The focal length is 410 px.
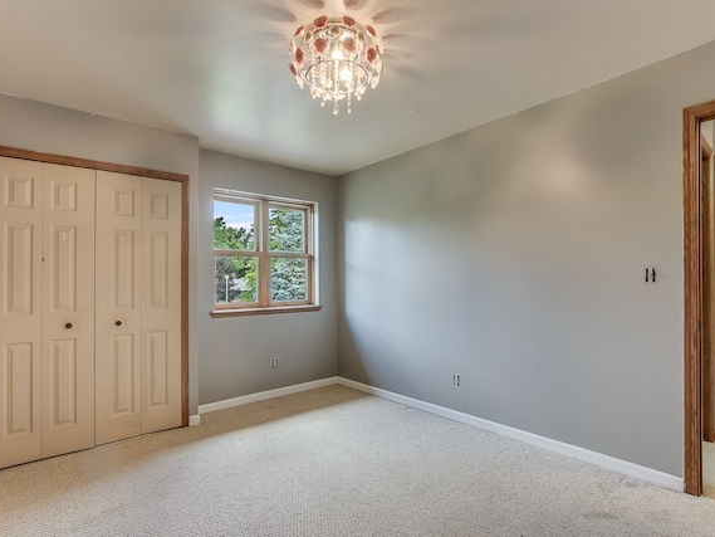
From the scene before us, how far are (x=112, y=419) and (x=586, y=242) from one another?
379 centimetres

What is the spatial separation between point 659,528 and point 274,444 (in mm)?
2452

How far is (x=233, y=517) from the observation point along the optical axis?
2182 millimetres

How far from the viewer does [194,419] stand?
11.9ft

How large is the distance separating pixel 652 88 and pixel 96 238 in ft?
13.1

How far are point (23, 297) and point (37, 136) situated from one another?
1.14 metres

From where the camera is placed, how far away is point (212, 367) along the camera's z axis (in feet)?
13.3

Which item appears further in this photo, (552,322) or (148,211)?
(148,211)

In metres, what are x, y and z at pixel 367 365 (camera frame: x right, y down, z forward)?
(0.12, 1.10, 4.60)

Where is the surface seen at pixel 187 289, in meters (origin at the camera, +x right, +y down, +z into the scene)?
(-1.50, 0.19, 3.64)

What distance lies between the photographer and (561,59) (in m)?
2.35

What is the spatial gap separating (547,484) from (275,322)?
119 inches

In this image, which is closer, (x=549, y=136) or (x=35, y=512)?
(x=35, y=512)

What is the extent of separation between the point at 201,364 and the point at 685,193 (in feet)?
13.3

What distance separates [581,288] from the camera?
9.11ft

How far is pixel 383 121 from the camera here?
10.8 feet

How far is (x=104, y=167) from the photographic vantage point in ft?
10.6

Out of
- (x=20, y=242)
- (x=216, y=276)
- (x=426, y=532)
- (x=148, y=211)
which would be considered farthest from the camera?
(x=216, y=276)

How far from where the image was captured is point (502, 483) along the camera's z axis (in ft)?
8.14

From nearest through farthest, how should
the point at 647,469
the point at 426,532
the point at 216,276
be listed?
the point at 426,532 → the point at 647,469 → the point at 216,276

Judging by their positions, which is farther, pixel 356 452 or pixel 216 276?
pixel 216 276

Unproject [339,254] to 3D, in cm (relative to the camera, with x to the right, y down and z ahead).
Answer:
(-21, -17, 503)

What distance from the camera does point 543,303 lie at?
299 cm
